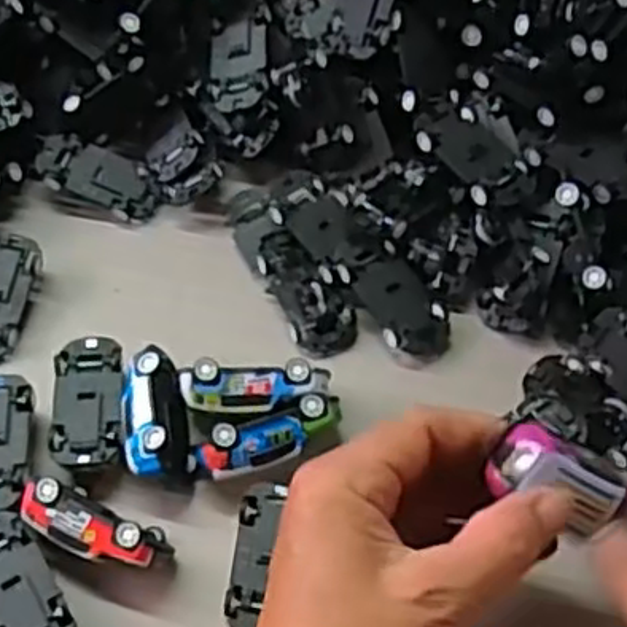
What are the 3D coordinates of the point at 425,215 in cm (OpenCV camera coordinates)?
(5.0, -4.4, 45.0)

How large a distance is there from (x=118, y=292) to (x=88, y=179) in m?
0.064

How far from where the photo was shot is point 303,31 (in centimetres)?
48.2

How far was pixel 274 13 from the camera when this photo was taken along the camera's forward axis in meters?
0.496

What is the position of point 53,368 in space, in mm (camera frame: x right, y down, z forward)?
(-111, 23, 410)

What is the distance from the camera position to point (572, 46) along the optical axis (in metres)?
0.433

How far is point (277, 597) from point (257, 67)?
0.275m

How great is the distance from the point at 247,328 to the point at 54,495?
0.120 meters

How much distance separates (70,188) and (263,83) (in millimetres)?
106

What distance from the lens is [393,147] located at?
0.477 metres

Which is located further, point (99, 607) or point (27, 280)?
point (27, 280)

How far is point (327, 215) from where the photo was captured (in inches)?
17.96

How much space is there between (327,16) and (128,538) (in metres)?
0.271

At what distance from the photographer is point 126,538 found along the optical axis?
0.351 meters

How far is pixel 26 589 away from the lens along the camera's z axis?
346mm

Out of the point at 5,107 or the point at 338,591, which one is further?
the point at 5,107

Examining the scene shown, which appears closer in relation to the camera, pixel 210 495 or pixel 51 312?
pixel 210 495

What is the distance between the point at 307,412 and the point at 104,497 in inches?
3.60

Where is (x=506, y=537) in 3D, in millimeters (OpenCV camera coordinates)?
(58, 67, 291)

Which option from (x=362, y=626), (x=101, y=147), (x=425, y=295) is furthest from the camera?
(x=101, y=147)

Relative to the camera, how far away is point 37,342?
437 mm

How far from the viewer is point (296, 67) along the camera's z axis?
47.1 cm

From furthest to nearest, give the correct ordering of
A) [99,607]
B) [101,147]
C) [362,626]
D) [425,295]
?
1. [101,147]
2. [425,295]
3. [99,607]
4. [362,626]
